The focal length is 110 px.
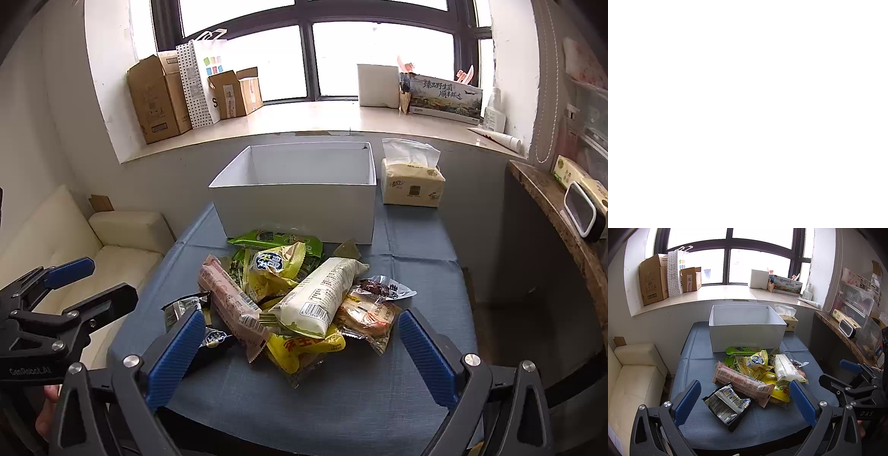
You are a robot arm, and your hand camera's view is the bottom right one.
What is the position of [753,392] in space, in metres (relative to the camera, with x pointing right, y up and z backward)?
(0.021, -0.112, -0.265)

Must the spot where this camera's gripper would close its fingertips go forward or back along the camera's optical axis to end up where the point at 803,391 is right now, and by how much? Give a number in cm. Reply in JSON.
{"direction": "back", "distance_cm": 4.7}

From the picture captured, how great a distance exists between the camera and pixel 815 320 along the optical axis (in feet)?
2.342

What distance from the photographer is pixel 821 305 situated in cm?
65.7

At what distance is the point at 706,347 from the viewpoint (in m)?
0.427

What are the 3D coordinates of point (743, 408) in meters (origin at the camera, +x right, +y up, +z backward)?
(-0.008, -0.144, -0.236)

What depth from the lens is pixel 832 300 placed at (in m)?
0.576

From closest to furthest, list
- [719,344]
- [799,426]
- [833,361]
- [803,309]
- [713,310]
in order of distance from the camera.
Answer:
[799,426], [719,344], [713,310], [803,309], [833,361]

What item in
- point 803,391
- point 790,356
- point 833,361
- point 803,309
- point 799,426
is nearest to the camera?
point 803,391

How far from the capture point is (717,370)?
0.305 meters

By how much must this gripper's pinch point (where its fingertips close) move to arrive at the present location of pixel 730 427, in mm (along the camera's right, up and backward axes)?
(-37, -149, -72)

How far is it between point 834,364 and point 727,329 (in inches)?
53.95

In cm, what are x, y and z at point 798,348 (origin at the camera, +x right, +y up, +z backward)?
(25.4, 0.5, -47.6)

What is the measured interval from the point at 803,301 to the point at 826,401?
775 millimetres

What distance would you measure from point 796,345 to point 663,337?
33.14 inches

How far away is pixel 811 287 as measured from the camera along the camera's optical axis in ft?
2.304

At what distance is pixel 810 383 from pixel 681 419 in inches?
15.95

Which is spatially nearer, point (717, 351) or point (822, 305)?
point (717, 351)

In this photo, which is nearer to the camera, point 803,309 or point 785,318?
point 785,318

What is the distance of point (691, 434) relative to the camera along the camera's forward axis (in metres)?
0.186

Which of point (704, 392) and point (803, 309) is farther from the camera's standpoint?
point (803, 309)

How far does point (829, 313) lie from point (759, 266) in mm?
819

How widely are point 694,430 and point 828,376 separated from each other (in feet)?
1.023

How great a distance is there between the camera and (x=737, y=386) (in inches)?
10.99

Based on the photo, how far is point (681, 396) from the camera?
0.076 m

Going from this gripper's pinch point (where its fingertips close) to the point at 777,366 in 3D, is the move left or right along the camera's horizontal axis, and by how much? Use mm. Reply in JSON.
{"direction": "right", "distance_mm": 92}

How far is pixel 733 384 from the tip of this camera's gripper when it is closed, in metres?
0.168
